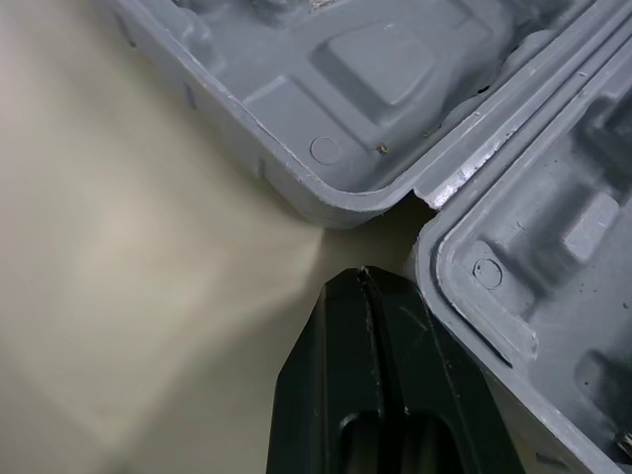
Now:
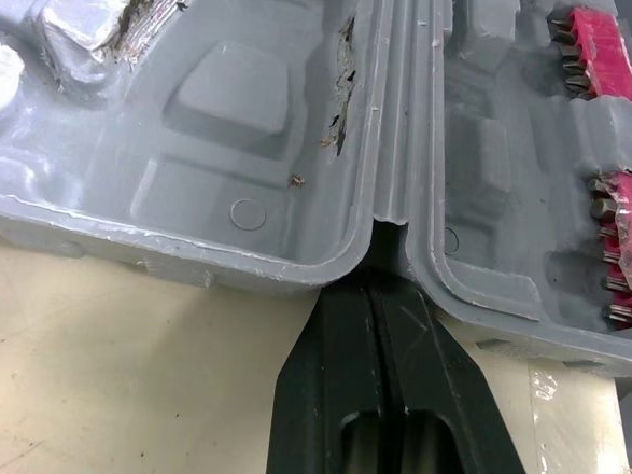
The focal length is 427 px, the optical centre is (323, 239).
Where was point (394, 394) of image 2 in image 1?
on the gripper
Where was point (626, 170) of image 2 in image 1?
out of view
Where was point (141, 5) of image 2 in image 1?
out of view
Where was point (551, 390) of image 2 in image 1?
out of view
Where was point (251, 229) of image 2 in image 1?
moved
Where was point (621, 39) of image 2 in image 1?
out of view
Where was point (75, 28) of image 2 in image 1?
out of view
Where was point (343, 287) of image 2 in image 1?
on the gripper
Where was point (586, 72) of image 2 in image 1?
out of view
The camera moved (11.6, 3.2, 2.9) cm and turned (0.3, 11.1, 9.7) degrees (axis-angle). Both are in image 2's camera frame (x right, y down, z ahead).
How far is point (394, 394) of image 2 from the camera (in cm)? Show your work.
In image 1: it moves with the camera, so can't triangulate
Depth ≈ 6.0 cm
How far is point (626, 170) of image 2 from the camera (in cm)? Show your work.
In image 1: out of view, so can't triangulate
Depth ≈ 11.9 cm
